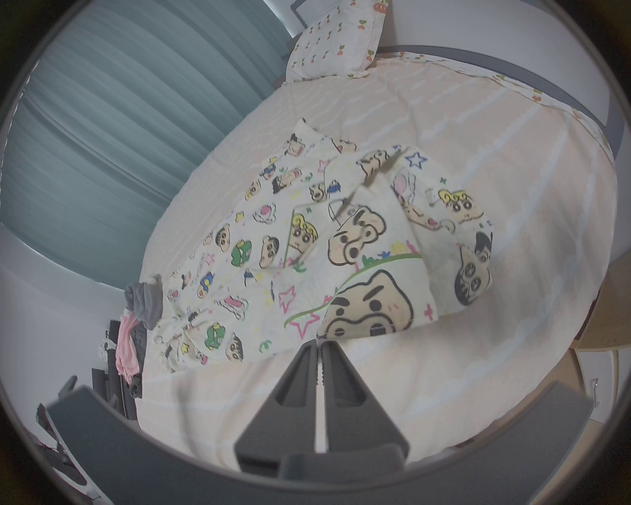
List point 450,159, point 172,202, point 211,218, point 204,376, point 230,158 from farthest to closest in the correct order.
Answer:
point 172,202 → point 230,158 → point 211,218 → point 204,376 → point 450,159

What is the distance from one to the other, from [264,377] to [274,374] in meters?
0.017

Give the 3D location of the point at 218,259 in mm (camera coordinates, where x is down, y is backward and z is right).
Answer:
(13, -318, -196)

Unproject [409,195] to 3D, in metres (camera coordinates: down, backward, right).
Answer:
(-0.067, -0.177, 0.111)

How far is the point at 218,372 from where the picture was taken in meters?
0.213

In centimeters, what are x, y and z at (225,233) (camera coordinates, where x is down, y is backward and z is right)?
(-4.0, -32.2, -18.1)

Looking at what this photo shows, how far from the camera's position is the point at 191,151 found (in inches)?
41.77

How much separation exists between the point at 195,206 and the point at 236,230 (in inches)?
17.62

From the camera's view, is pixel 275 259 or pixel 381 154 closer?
pixel 381 154

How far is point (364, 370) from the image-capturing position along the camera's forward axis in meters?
0.135

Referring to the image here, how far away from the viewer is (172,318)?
0.291m

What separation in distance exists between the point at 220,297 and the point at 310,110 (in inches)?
20.25

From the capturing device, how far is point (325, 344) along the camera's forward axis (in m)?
0.080

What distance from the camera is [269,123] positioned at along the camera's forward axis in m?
0.515

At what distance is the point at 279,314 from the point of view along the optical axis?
17.9 centimetres

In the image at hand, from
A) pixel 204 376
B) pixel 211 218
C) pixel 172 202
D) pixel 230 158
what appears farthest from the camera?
pixel 172 202

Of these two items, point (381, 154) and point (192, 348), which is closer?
point (381, 154)

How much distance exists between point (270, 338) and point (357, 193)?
197mm

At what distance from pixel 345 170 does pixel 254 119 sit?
0.798 meters

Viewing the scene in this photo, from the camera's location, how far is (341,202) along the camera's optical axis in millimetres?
200

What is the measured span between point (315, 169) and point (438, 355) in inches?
10.96

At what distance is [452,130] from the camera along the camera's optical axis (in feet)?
0.541

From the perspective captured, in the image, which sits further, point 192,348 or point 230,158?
point 230,158
